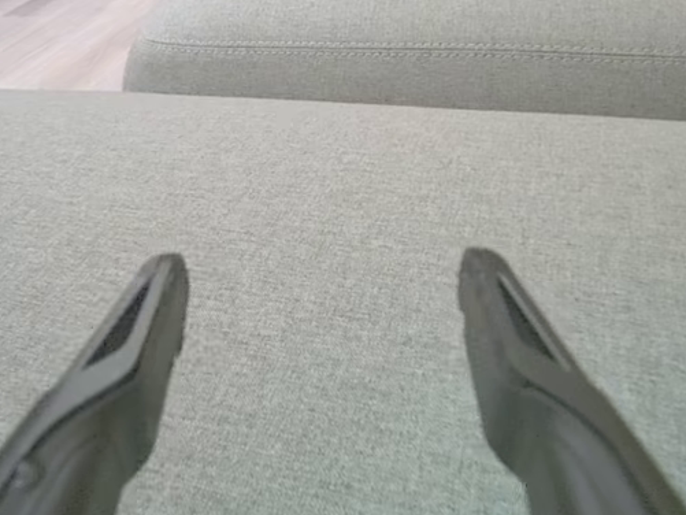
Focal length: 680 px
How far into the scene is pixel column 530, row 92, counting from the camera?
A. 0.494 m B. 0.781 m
A
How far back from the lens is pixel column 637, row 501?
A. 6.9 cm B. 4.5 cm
A
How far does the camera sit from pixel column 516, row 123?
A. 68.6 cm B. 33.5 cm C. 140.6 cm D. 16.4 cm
B
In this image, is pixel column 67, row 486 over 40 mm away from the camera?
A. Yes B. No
A
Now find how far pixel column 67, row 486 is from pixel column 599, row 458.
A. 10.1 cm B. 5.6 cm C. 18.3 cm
B
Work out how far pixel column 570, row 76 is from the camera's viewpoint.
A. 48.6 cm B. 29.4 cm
A
